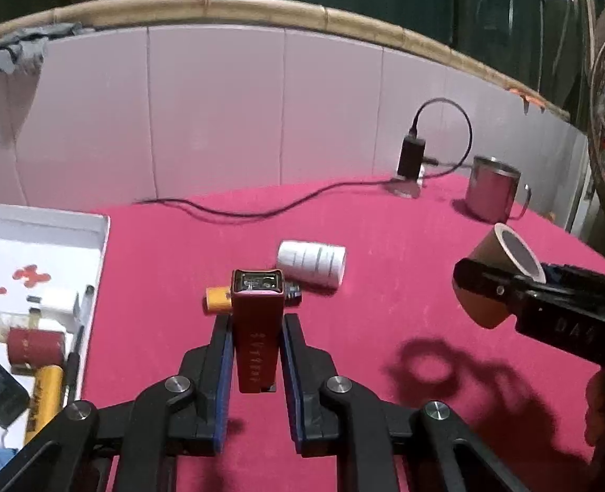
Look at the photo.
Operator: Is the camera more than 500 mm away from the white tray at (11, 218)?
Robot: No.
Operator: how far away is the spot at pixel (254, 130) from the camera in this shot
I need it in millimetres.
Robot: Around 460 mm.
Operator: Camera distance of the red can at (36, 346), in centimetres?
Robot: Around 15.0 cm.
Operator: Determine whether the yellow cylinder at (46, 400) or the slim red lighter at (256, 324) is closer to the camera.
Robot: The slim red lighter.
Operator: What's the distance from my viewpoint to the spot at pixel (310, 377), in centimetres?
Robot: Around 8.2 cm.
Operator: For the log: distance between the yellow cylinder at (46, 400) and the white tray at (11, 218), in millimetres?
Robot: Around 235 mm.
